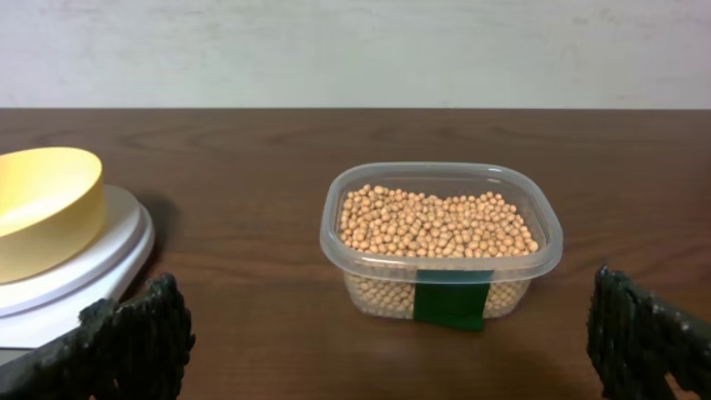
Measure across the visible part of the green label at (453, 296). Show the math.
True size ~ 4.6 cm
Opposite edges: (415, 292), (485, 301)
Apparent size = sqrt((485 - 415)**2 + (301 - 292)**2) = 71 px
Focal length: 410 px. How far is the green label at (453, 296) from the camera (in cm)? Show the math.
Depth = focal length * true size / apparent size = 410 * 4.6 / 71 = 26.6 cm
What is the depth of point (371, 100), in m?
0.615
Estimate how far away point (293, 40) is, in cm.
56.3
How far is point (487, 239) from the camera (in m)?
0.284
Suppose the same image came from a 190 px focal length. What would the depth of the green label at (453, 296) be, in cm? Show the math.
Depth = focal length * true size / apparent size = 190 * 4.6 / 71 = 12.3 cm
